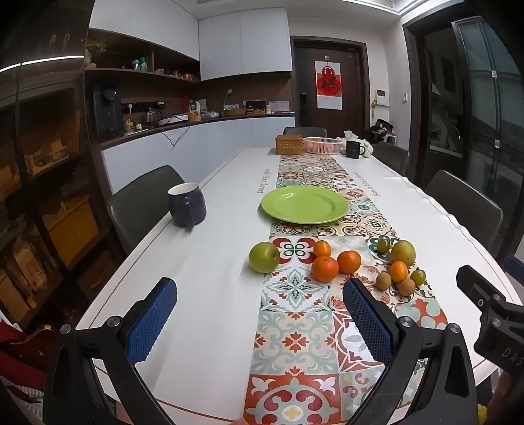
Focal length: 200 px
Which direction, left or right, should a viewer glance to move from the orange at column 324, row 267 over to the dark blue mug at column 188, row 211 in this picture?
left
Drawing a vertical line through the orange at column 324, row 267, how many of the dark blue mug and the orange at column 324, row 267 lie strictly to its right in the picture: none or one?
none
